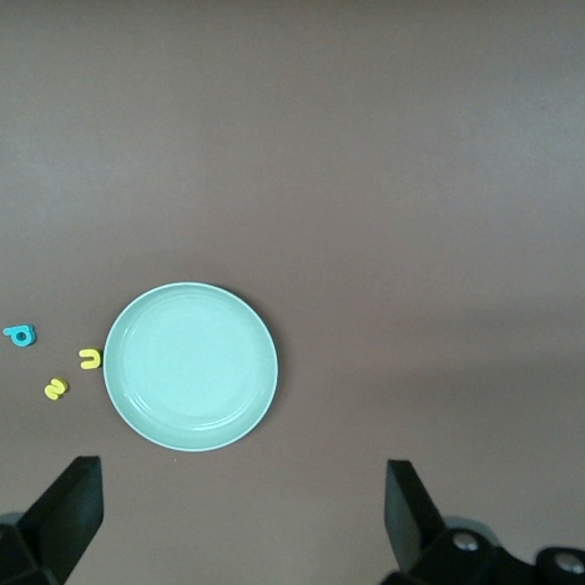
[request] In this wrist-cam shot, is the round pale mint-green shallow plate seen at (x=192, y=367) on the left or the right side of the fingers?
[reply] left
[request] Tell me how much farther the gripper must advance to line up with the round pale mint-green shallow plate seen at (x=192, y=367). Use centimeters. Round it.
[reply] 40
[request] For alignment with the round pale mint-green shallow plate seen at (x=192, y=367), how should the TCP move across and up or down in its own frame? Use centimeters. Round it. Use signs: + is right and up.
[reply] (-9, -7)
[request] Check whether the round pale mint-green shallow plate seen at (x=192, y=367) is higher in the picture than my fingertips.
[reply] yes
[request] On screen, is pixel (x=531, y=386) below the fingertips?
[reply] no
